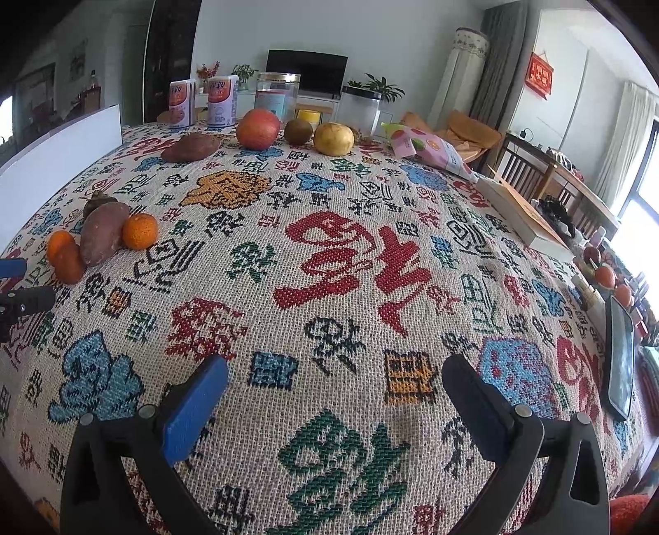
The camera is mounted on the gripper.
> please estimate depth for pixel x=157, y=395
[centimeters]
About 9.7 centimeters.
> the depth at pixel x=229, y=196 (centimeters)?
About 23.3 centimeters.
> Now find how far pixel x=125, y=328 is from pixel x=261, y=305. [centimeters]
About 9.2 centimeters.
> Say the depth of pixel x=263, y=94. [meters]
About 0.397 meters.
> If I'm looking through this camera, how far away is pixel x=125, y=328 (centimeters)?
About 11.5 centimeters.
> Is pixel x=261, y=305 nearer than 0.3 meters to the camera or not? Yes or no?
Yes.
